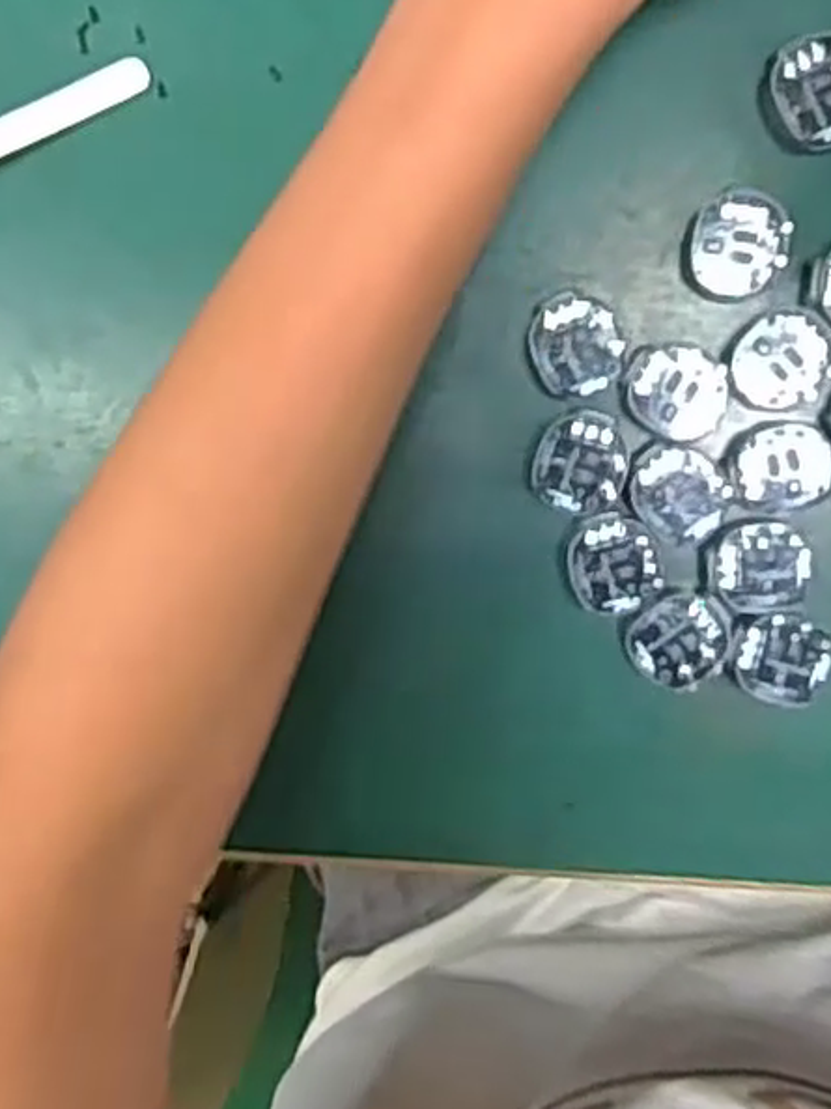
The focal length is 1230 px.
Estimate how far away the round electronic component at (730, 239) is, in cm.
32.5
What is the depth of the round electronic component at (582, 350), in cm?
33.1
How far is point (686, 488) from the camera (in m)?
0.333
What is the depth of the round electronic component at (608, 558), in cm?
33.8
